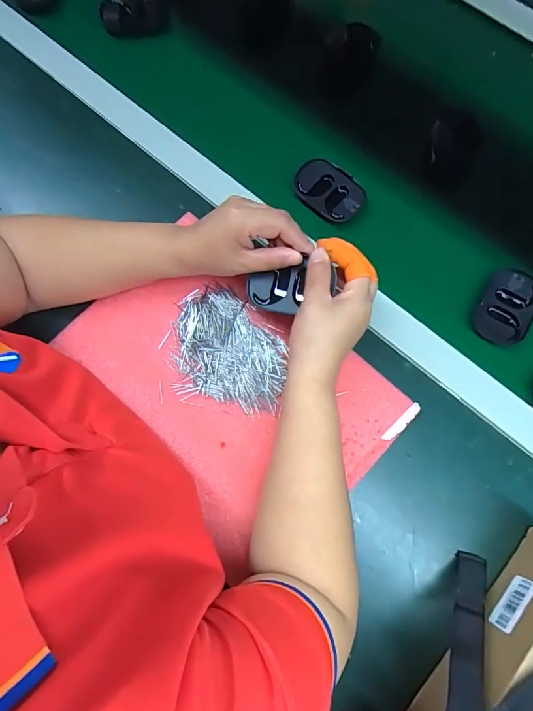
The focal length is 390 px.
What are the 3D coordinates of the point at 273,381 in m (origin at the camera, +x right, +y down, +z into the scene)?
(0.007, 0.029, 0.420)

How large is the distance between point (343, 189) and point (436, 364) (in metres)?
0.234

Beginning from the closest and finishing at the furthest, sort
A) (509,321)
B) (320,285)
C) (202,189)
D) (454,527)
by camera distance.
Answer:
(320,285) → (454,527) → (509,321) → (202,189)

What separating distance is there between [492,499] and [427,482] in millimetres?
65

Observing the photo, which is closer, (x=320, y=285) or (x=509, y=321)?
(x=320, y=285)

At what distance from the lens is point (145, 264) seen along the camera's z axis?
1.317 ft

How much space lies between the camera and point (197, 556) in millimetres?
262

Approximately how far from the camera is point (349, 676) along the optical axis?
35.8 centimetres

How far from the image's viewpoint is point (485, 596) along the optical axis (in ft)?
1.171

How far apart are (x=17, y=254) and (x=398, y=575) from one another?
0.499 meters

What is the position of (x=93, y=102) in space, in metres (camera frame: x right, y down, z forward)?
(-0.231, -0.333, 0.526)

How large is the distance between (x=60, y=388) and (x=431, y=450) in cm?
36.1

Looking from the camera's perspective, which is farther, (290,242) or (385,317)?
(385,317)

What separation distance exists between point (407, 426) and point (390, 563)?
140 millimetres

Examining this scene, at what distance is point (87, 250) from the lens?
393 millimetres

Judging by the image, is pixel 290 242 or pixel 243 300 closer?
pixel 290 242

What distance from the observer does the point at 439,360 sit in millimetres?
432

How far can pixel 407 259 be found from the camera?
0.455 meters

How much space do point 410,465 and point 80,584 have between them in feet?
1.107

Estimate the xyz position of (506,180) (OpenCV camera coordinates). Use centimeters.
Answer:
(31.1, -22.6, 53.1)

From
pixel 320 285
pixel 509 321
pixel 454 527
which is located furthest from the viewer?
pixel 509 321

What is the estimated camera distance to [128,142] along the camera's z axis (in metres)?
0.515

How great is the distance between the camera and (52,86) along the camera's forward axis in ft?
1.768
